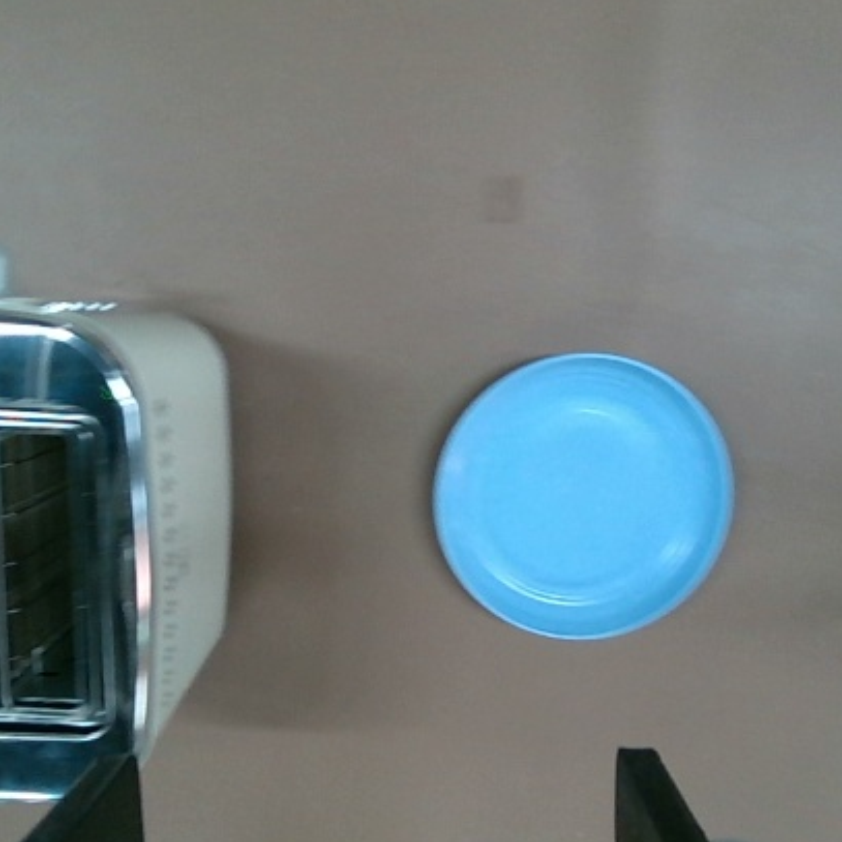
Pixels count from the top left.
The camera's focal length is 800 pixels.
Input: To slide the blue plate seen at (582,489) away from the centre of the photo, which side of it should you push on, left or right?
[A] right [B] left
Output: [B]
Input: If only the left half of the picture were blacked out, would the toaster be mostly blacked out too?
[A] yes [B] no
Output: [A]
